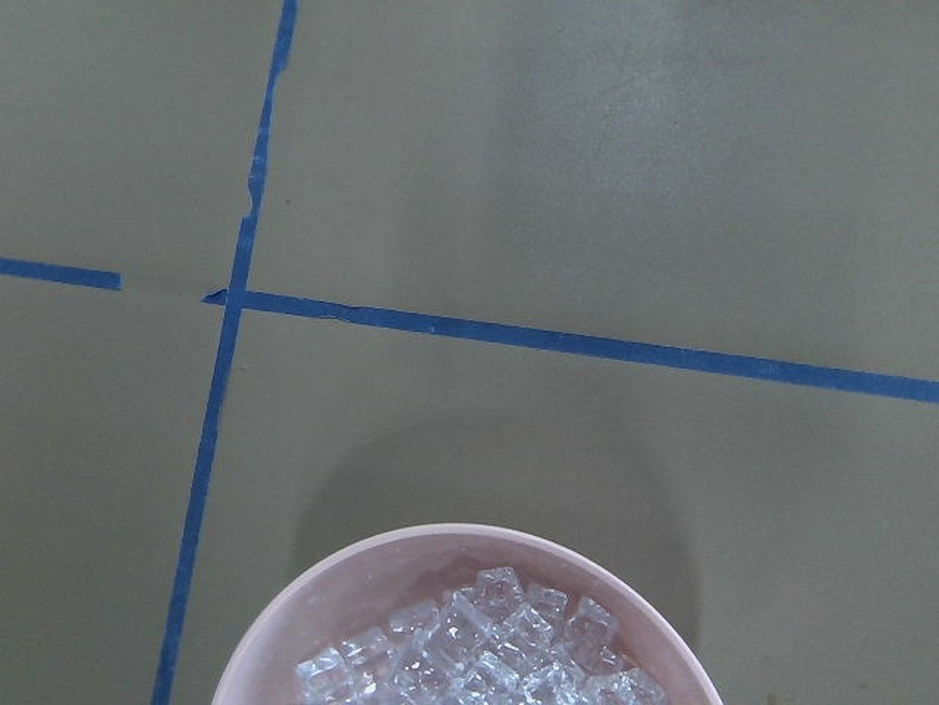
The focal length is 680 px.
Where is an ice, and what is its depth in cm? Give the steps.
Location: (324, 676)
Opposite edges: (301, 685), (349, 673)
Span in the image = √((349 − 301)² + (685 − 673)²) = 49 px
Actual span ≈ 2.2 cm
Distance = focal length × actual span ÷ span in the image = 680 × 2.2 ÷ 49 = 30.5 cm
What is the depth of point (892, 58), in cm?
33.8
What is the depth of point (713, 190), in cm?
34.5
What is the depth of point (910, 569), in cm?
31.4
